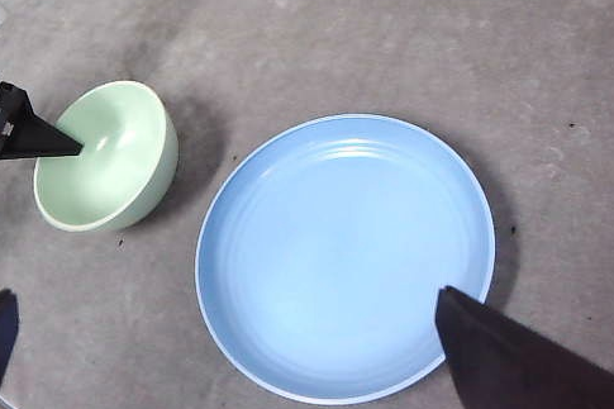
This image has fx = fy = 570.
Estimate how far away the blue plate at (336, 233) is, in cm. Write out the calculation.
Actual size ~ 19.5 cm
Edges: (258, 383), (427, 132)
Size in the image = sqrt((427 - 258)**2 + (383 - 132)**2) = 303 px
Distance = focal length * actual size / size in the image = 570 * 19.5 / 303 = 36.7 cm
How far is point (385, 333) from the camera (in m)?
0.352
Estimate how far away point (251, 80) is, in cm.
51.1
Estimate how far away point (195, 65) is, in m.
0.553
